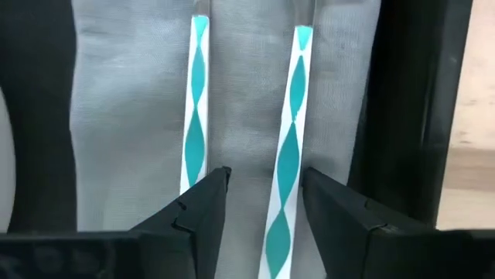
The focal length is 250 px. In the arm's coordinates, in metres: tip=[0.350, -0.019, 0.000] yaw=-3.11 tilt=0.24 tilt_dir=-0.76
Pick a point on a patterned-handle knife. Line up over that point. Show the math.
Patterned-handle knife: at (195, 142)
Where the gripper would land: (271, 182)
Gap right in the image ≈ -0.031 m
Gap up in the image ≈ 0.018 m
Image right, in the arm's axes = (cos(yaw), sin(yaw)) = (cos(-3.11), sin(-3.11)) = (-1.000, -0.032)
Image up, in the arm's axes = (-sin(yaw), cos(yaw)) = (0.032, -1.000)
Move = gap right · image right + gap up · image up = -0.031 · (-1.000, -0.032) + 0.018 · (0.032, -1.000) = (0.032, -0.017) m
Goal = tip + move = (0.350, -0.019) + (0.032, -0.017) = (0.382, -0.036) m
Distance to move = √(0.032² + (-0.017)²) = 0.036 m
Lined up to begin with (within 0.02 m)? 0.036 ≥ 0.02, so no
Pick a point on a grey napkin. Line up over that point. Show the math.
Grey napkin: at (133, 31)
Where the gripper would land: (271, 182)
Gap right in the image ≈ -0.060 m
Gap up in the image ≈ 0.065 m
Image right, in the arm's axes = (cos(yaw), sin(yaw)) = (cos(-3.11), sin(-3.11)) = (-1.000, -0.032)
Image up, in the arm's axes = (-sin(yaw), cos(yaw)) = (0.032, -1.000)
Move = gap right · image right + gap up · image up = -0.060 · (-1.000, -0.032) + 0.065 · (0.032, -1.000) = (0.062, -0.063) m
Goal = tip + move = (0.350, -0.019) + (0.062, -0.063) = (0.412, -0.082) m
Distance to move = √(0.062² + (-0.063)²) = 0.088 m
Lined up to begin with (within 0.02 m)? 0.088 ≥ 0.02, so no
